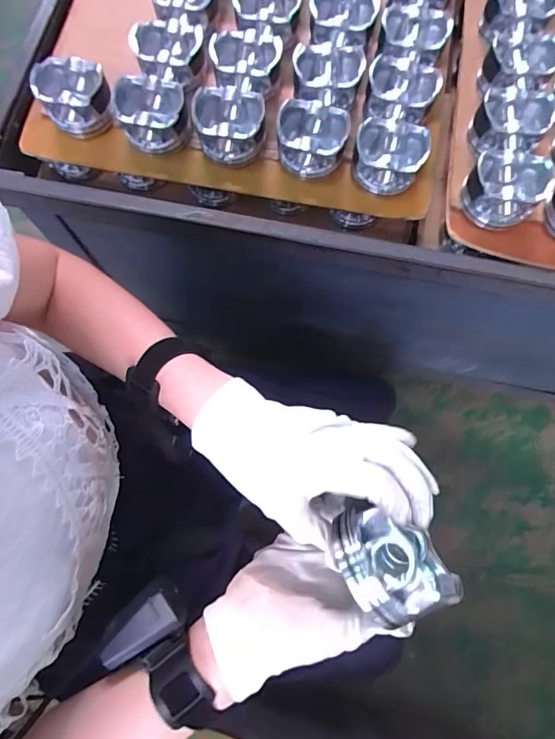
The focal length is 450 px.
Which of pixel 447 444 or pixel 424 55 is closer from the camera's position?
pixel 424 55

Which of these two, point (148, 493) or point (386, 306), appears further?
point (386, 306)

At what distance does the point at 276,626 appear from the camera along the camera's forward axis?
1.023ft

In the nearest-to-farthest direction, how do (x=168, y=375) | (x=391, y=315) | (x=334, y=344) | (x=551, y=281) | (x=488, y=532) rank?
(x=168, y=375)
(x=551, y=281)
(x=391, y=315)
(x=334, y=344)
(x=488, y=532)

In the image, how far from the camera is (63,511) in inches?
12.00

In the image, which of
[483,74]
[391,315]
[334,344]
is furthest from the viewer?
[334,344]

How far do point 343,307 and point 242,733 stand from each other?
0.614 meters

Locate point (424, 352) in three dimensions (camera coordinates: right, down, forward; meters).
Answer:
(0.275, -0.031, 0.835)

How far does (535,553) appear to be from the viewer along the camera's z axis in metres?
1.073

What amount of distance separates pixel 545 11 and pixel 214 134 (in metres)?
0.430

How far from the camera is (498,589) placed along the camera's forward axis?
41.97 inches

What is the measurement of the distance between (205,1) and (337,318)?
45.9 centimetres

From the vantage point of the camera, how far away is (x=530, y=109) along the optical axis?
1.721 ft

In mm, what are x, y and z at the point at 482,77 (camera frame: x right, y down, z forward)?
(261, -373, 569)

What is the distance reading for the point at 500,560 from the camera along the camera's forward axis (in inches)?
42.44

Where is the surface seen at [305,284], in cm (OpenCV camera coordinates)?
(4.0, -12.2, 63.8)

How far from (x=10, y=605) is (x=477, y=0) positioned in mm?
830

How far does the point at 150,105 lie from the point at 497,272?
44.8 centimetres

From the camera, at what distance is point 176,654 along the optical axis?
32.3 cm

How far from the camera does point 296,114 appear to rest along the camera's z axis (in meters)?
0.521

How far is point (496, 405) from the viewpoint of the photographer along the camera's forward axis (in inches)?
45.55

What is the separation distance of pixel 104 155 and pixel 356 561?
576mm

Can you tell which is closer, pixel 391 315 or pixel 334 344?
pixel 391 315
